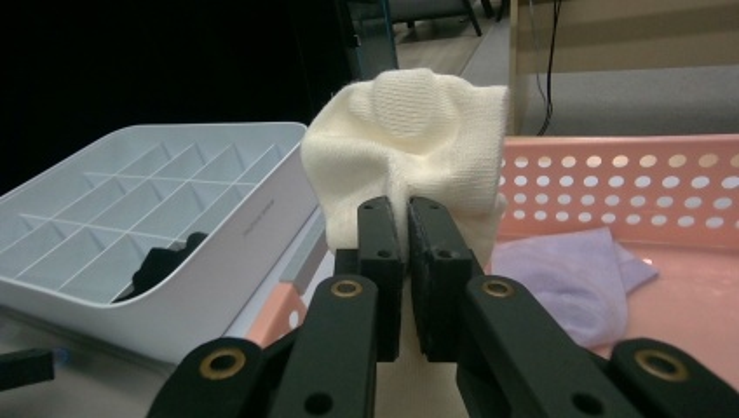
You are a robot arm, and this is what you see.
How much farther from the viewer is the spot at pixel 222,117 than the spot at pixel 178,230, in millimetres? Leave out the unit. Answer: 902
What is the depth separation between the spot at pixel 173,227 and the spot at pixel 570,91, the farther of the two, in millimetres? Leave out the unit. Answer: 1450
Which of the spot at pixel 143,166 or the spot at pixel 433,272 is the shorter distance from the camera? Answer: spot at pixel 433,272
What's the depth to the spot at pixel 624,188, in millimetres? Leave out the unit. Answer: 254
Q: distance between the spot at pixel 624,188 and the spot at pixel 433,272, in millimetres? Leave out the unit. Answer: 241
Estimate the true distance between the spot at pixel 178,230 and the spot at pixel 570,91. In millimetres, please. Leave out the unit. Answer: 1952
